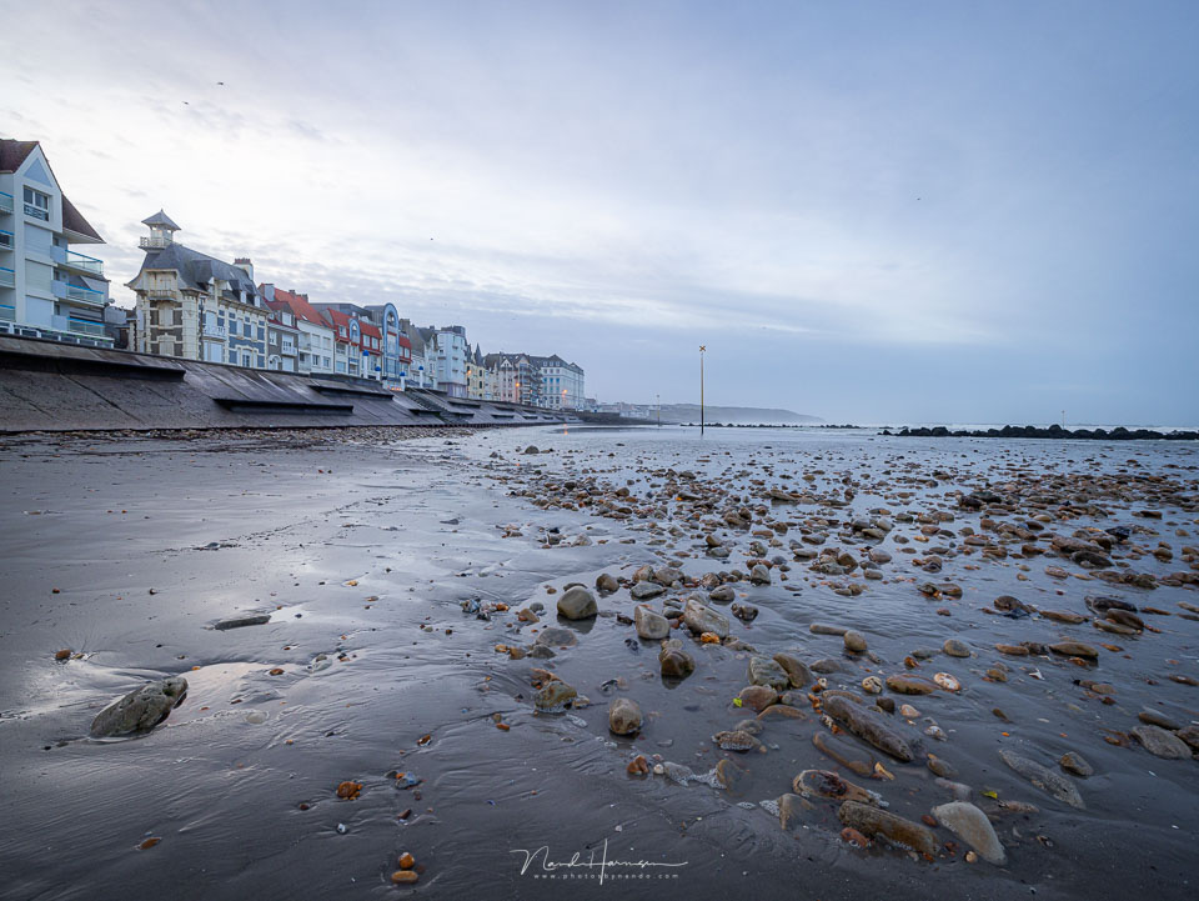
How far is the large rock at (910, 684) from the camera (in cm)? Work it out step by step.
Edge pixels: (885, 682), (935, 688)
True size ≈ 33.4 cm
Size in the image = √((935 - 885)² + (688 - 682)²) = 50 px
Focal length ≈ 520 px
Depth = focal length × true size / size in the image = 520 × 33.4 / 50 = 347.4 cm
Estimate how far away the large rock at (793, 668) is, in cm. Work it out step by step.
Edge pixels: (781, 652), (805, 687)
True size ≈ 28.9 cm
Size in the image = √((805 - 781)² + (687 - 652)²) = 42 px
Depth = focal length × true size / size in the image = 520 × 28.9 / 42 = 357.8 cm
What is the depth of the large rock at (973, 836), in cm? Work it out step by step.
Edge pixels: (935, 807), (1005, 864)
True size ≈ 37.8 cm
Size in the image = √((1005 - 935)² + (864 - 807)²) = 90 px
Depth = focal length × true size / size in the image = 520 × 37.8 / 90 = 218.4 cm
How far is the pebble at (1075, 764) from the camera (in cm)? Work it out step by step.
Edge pixels: (1061, 756), (1092, 775)
True size ≈ 18.6 cm
Size in the image = √((1092 - 1061)² + (775 - 756)²) = 36 px
Depth = focal length × true size / size in the image = 520 × 18.6 / 36 = 268.7 cm
